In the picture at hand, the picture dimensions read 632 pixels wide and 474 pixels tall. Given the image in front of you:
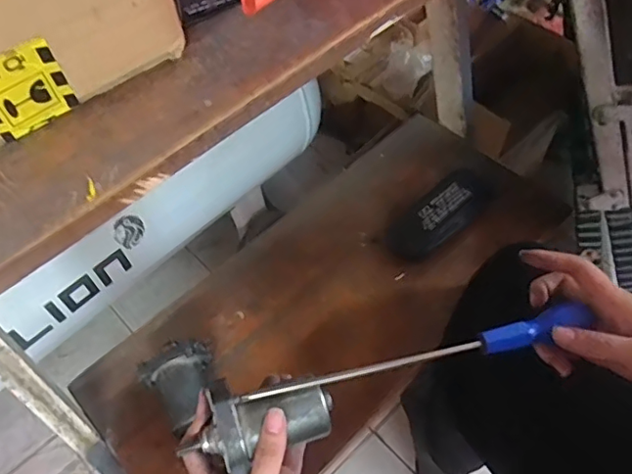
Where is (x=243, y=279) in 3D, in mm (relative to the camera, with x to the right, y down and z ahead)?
(-91, 53, 690)

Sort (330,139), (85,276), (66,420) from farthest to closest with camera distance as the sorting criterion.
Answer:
(330,139), (85,276), (66,420)

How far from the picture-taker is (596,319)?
1.405 ft

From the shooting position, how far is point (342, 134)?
1.300 meters

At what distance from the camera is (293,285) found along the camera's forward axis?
0.689 m

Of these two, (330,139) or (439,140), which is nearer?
(439,140)

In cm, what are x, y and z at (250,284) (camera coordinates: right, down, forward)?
(-8.1, 5.9, 68.7)

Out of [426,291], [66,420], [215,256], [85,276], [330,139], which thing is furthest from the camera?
[330,139]

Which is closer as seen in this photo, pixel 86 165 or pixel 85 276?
pixel 86 165

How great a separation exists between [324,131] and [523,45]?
18.39 inches

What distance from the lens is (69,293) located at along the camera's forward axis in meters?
0.784

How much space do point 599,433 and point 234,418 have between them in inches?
13.81

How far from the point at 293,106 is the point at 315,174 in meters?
0.375

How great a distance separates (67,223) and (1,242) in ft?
0.106

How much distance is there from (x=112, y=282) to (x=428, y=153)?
50.4 centimetres

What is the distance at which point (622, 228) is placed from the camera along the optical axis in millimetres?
654

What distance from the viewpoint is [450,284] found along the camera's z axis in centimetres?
67.8

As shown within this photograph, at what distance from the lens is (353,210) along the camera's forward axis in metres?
0.751

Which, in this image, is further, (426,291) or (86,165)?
(426,291)

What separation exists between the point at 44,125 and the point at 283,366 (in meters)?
0.390

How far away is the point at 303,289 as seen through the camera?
2.249 feet

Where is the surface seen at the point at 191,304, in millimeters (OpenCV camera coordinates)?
(-152, 82, 673)

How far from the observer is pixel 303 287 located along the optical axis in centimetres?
68.7
